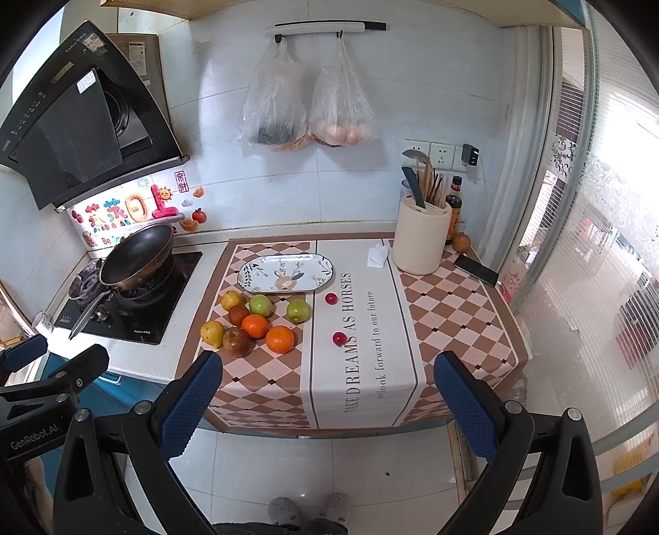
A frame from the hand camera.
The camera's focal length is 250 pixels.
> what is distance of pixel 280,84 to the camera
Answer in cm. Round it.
48cm
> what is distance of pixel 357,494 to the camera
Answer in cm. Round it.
85cm
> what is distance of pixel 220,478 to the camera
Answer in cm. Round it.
88cm
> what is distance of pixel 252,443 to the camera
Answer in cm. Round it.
104cm
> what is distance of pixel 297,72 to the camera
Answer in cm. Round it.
48cm
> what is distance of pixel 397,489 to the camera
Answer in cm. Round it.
85cm
